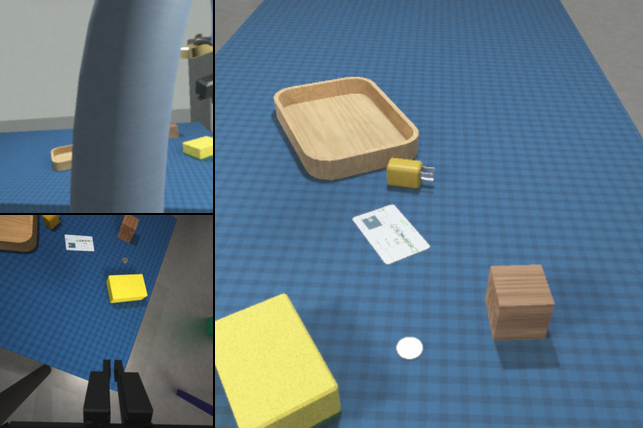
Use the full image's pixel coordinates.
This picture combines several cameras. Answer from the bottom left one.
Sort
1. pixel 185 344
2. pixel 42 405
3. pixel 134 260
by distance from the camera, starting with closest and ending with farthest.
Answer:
pixel 134 260
pixel 42 405
pixel 185 344

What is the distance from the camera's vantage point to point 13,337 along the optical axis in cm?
25.6

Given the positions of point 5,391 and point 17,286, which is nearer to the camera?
point 17,286

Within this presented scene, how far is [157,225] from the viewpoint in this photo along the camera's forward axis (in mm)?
427

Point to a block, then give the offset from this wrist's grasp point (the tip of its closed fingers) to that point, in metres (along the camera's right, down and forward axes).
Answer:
(128, 228), offset (0.062, -0.349, 0.212)

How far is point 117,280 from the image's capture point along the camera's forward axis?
11.77 inches

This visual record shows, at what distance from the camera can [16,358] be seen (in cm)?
80.0

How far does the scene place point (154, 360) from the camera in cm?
104.6

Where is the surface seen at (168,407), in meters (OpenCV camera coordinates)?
(0.590, 0.816, 0.999)

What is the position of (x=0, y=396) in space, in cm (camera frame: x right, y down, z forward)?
(-36.5, 26.0, 36.6)

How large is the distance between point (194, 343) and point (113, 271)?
133.8 centimetres

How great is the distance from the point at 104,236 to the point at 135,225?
0.341 ft

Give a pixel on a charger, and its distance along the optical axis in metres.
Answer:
(51, 220), 0.301 metres

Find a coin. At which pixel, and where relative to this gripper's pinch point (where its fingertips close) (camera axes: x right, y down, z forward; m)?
[125, 260], offset (0.056, -0.261, 0.237)

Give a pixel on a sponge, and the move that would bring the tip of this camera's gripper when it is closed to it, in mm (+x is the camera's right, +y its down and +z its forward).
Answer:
[126,288], offset (49, -147, 176)

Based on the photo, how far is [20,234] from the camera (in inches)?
11.69

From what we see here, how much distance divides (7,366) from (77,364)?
0.854m

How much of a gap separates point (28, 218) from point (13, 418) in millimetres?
1150

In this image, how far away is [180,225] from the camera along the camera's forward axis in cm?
146.3

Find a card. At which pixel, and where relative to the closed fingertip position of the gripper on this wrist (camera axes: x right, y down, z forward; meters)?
(79, 243), offset (-0.093, -0.300, 0.211)

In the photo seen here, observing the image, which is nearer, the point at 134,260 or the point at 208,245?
the point at 134,260

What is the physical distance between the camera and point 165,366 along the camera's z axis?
3.482 ft
